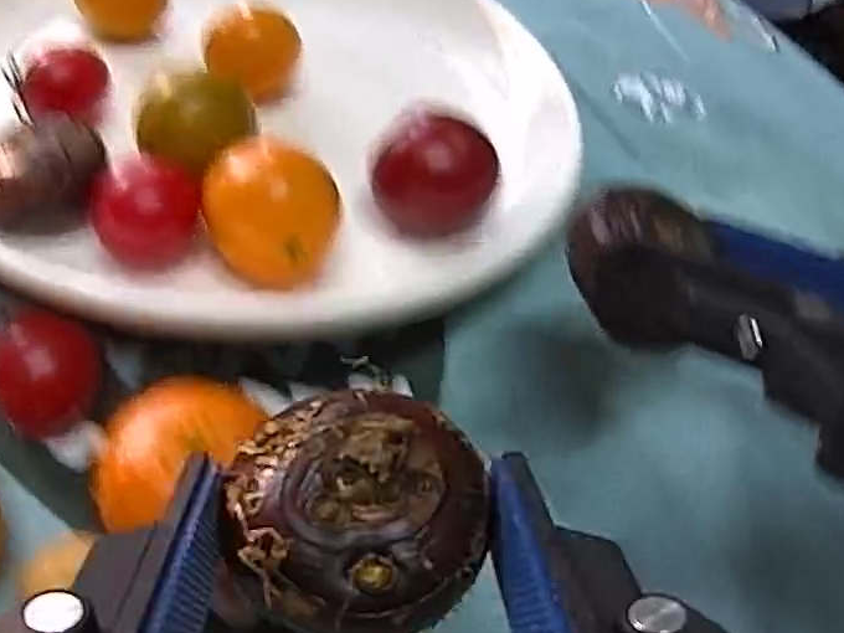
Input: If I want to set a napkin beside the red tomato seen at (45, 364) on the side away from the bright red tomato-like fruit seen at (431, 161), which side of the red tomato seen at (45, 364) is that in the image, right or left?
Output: Left
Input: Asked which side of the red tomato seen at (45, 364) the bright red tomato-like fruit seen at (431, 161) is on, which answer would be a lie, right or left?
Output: Left
